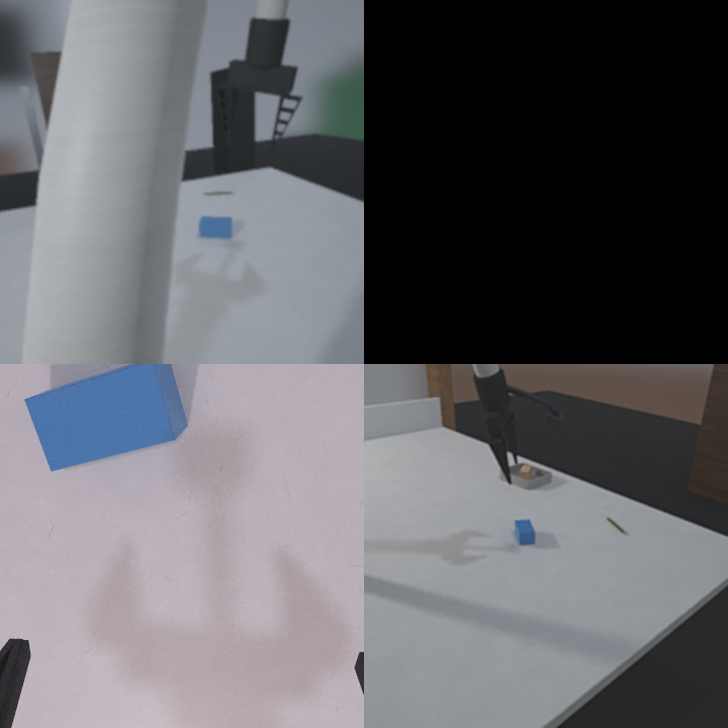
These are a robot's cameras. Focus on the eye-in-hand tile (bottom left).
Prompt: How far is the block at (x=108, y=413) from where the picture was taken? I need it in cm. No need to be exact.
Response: 32 cm.

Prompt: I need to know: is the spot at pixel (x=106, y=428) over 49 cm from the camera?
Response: No

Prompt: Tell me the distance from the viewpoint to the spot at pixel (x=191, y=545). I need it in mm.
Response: Around 381 mm.

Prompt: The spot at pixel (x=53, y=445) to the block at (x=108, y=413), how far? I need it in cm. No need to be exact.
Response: Looks like 4 cm.

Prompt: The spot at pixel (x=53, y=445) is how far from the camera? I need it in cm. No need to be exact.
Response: Somewhere near 33 cm.

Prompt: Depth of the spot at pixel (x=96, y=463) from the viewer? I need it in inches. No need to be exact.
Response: It's about 15 in away.

